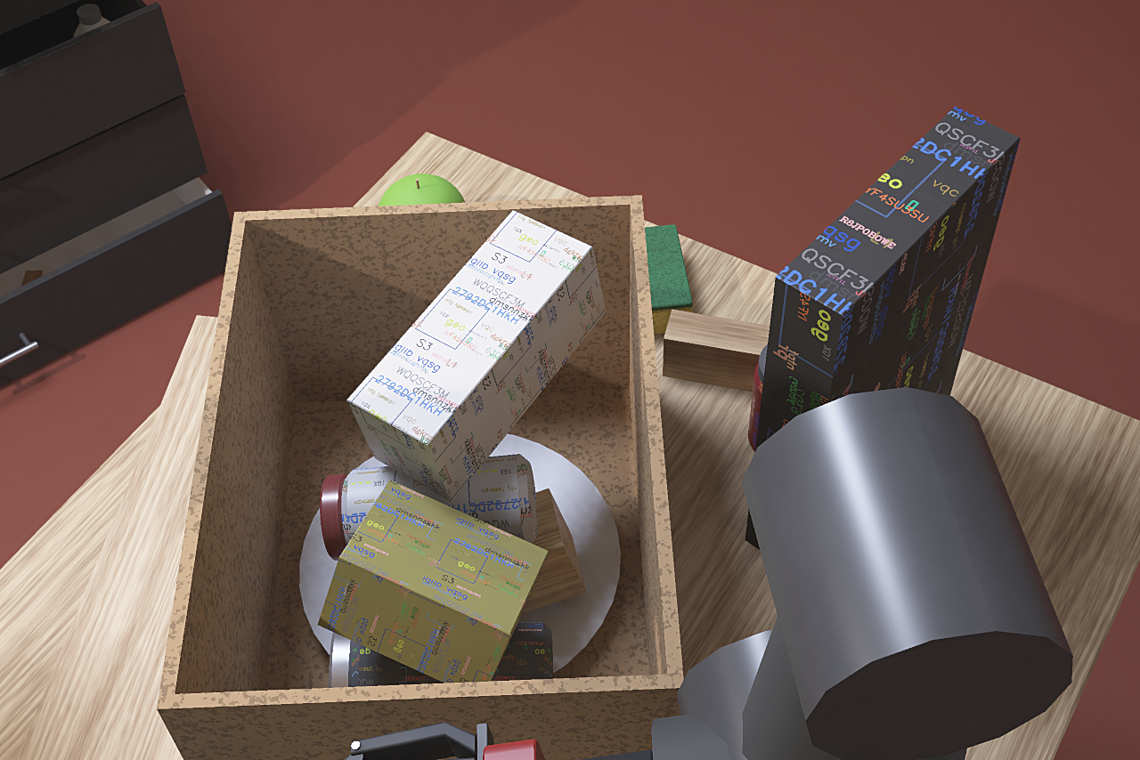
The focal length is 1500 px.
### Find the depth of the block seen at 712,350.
About 1237 mm.

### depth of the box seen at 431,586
About 921 mm.

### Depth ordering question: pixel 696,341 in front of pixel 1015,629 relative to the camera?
No.

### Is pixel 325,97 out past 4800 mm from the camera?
No.

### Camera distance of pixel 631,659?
About 1105 mm.

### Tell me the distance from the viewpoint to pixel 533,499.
About 1043 mm.

